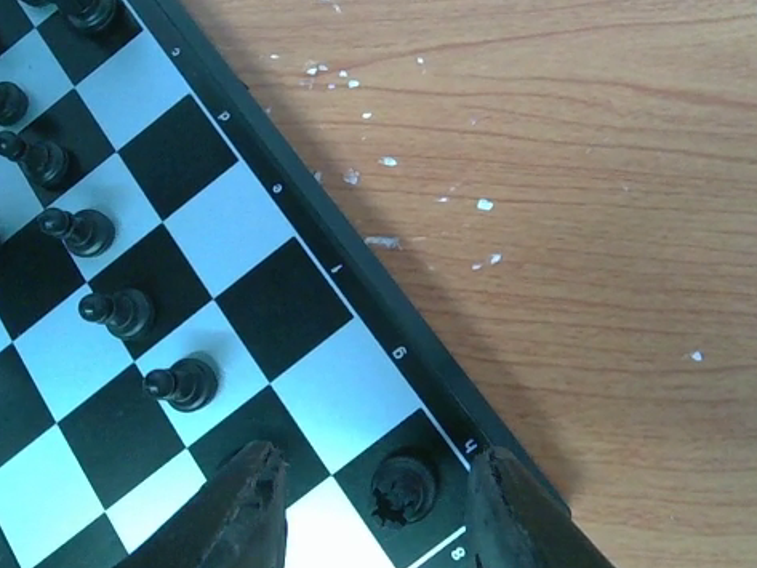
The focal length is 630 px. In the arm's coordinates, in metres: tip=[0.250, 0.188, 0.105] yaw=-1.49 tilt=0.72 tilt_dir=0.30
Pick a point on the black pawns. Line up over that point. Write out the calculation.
Black pawns: pixel (79, 229)
Going straight down, the gripper lands at: (439, 438)
Error right in the image ≈ -0.107 m
Error up in the image ≈ 0.061 m
Image right, in the arm's axes = (cos(yaw), sin(yaw)) = (cos(-1.49), sin(-1.49)) = (0.081, -0.997)
Image up, in the arm's axes = (-sin(yaw), cos(yaw)) = (0.997, 0.081)
Move = error right · image right + error up · image up = -0.107 · (0.081, -0.997) + 0.061 · (0.997, 0.081) = (0.052, 0.112) m
New position = tip + move = (0.250, 0.188) + (0.052, 0.112) = (0.302, 0.300) m
Length of the move = √(0.052² + 0.112²) = 0.123 m
Lined up before moving (within 0.02 m)? 0.123 ≥ 0.02, so no
